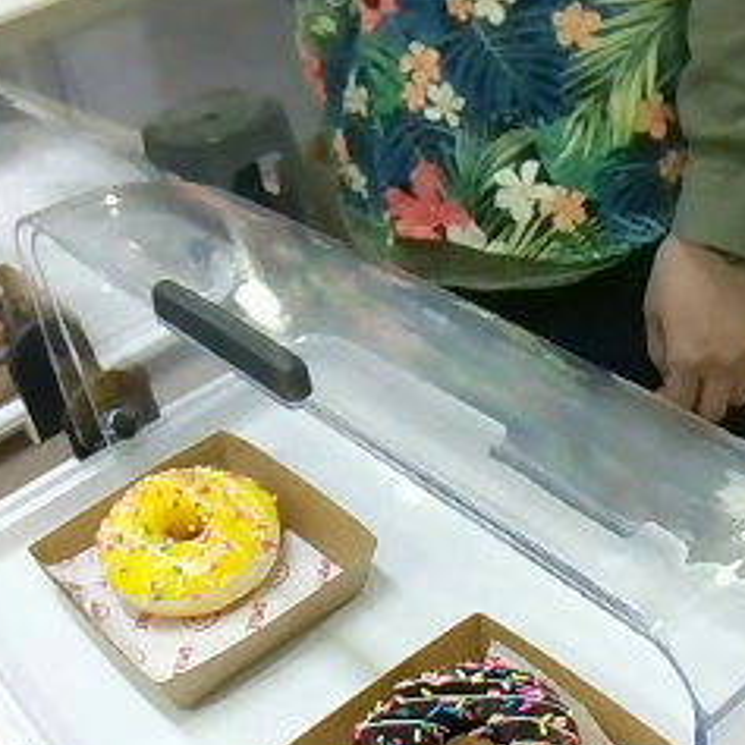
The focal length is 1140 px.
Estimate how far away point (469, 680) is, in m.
0.459
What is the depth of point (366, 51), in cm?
70.8
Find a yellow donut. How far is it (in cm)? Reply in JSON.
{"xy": [193, 535], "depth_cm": 58.3}
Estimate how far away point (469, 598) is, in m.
0.545
